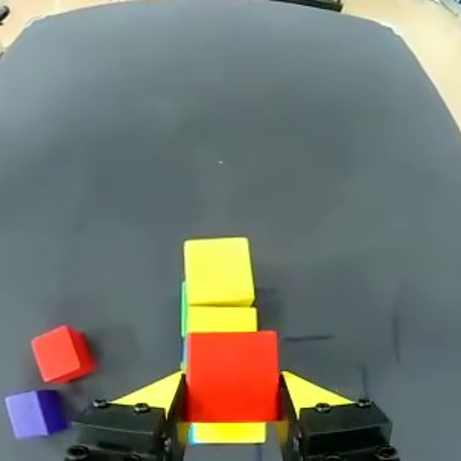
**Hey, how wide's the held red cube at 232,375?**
1.2 in

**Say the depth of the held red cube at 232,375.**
4.0 in

